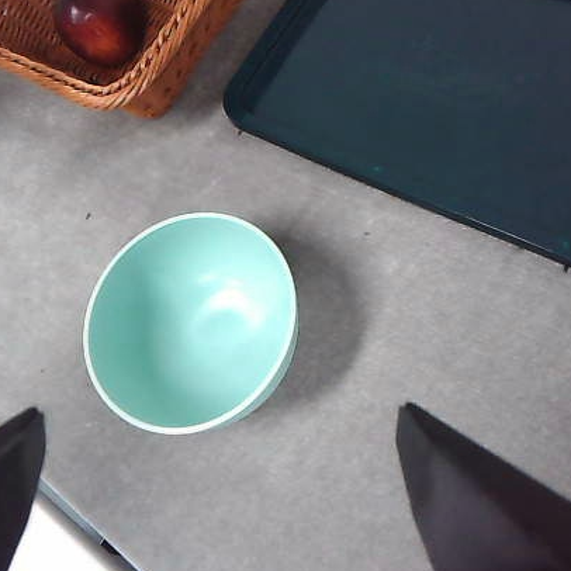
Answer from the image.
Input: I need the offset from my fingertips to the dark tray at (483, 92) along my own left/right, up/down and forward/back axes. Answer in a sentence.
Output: I can touch the dark tray with my fingertips by moving 6.0in right, 1.4in up and 11.1in forward.
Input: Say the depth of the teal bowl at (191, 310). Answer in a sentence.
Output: From where the picture was taken, the teal bowl is about 15.2in away.
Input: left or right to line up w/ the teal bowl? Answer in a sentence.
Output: Relative to my fingers, the teal bowl is on my left.
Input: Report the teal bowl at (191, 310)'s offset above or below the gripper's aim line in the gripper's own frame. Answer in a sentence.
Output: The up/down offset of the teal bowl at (191, 310) from the tool axis, in the end effector's frame, is 3.5in down.
